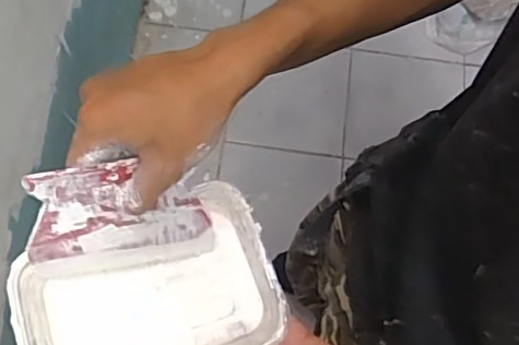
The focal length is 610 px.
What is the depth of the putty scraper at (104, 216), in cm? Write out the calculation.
Edges: (26, 245), (210, 220)
Real span ~ 12.0 cm
Apparent span = sqrt((210 - 26)**2 + (245 - 220)**2) = 186 px
Distance = focal length * real span / apparent span = 610 * 12.0 / 186 = 39.4 cm
